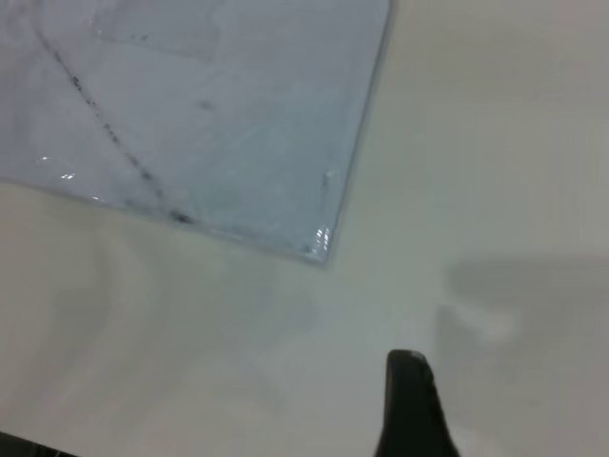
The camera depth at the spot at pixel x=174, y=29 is 0.399 metres.
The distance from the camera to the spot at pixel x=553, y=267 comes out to 0.343 metres.
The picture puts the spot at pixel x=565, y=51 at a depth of 0.352 metres.
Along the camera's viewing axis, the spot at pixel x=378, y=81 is 0.371 metres out.
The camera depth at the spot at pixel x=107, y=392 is 0.388 metres.
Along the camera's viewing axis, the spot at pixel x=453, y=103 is 0.361 metres out.
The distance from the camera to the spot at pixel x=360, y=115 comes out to 0.371 metres.
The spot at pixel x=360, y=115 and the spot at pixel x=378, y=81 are 0.025 metres apart.
